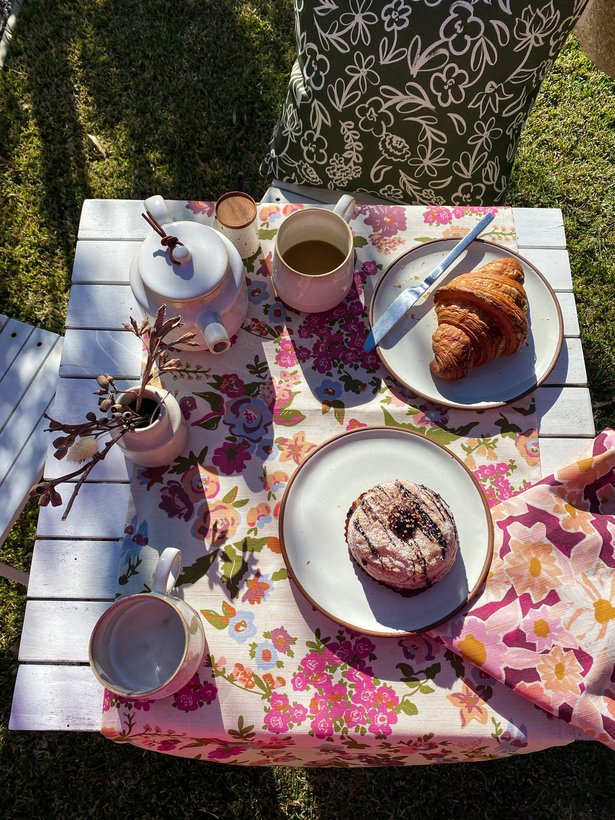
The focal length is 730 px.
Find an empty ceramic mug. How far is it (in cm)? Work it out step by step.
Location: (148, 639)
Endpoints: (122, 696), (179, 552)
Apparent span = sqrt((179 - 122)^2 + (696 - 552)^2) = 155 px
Actual span: about 13.5 cm
Distance from the camera = focal length * actual span / apparent span = 730 * 13.5 / 155 = 63.6 cm
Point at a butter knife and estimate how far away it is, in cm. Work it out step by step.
Location: (419, 288)
Endpoints: (363, 349), (491, 213)
Apparent span = sqrt((491 - 363)^2 + (349 - 213)^2) = 187 px
Actual span: about 20.4 cm
Distance from the camera = focal length * actual span / apparent span = 730 * 20.4 / 187 = 79.6 cm
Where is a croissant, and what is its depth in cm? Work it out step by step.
Location: (479, 319)
Endpoints: (439, 376), (516, 262)
Apparent span = sqrt((516 - 439)^2 + (376 - 262)^2) = 138 px
Actual span: about 14.3 cm
Distance from the camera = focal length * actual span / apparent span = 730 * 14.3 / 138 = 75.6 cm
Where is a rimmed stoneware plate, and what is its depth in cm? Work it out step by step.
Location: (329, 544)
Endpoints: (304, 462), (463, 606)
Apparent span = sqrt((463 - 304)^2 + (606 - 462)^2) = 215 px
Actual span: about 20.7 cm
Distance from the camera = focal length * actual span / apparent span = 730 * 20.7 / 215 = 70.3 cm
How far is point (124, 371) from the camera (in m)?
0.800
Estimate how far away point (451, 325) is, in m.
0.761
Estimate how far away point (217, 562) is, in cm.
70.8
